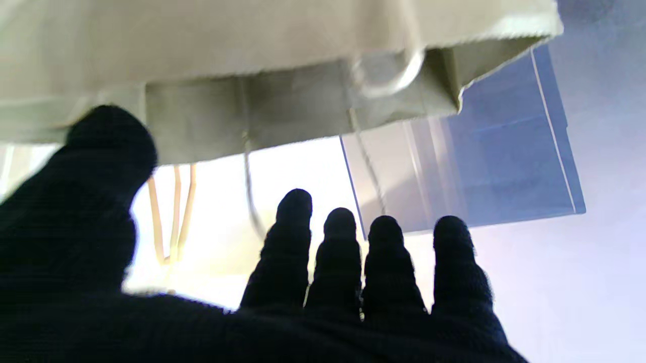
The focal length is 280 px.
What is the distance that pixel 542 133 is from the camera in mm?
424

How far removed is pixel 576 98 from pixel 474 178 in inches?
7.70

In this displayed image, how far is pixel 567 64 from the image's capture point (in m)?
0.418

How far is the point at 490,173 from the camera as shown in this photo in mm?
432

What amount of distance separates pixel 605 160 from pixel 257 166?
553 mm

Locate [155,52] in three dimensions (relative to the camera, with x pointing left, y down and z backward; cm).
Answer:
(6.0, -4.4, -9.6)

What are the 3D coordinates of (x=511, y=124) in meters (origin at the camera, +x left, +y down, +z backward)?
(-0.292, -0.083, -0.430)

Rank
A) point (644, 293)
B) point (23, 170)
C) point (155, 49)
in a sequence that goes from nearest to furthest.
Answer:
point (155, 49), point (644, 293), point (23, 170)

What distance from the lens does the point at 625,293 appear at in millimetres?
396

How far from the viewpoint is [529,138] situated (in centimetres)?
42.7

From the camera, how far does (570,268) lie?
1.347ft

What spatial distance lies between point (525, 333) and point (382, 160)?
0.343 m

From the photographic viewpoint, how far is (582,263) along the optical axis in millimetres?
408

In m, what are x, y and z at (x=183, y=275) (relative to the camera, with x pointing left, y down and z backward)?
(0.253, 0.175, -0.491)

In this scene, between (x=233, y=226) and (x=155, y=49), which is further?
(x=233, y=226)

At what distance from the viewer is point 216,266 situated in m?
0.495

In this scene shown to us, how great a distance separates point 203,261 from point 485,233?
18.90 inches

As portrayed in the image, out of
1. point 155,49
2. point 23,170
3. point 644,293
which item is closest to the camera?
point 155,49

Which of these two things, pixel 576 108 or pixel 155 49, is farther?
pixel 576 108

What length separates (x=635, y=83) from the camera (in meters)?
0.406

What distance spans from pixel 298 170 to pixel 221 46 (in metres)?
0.388
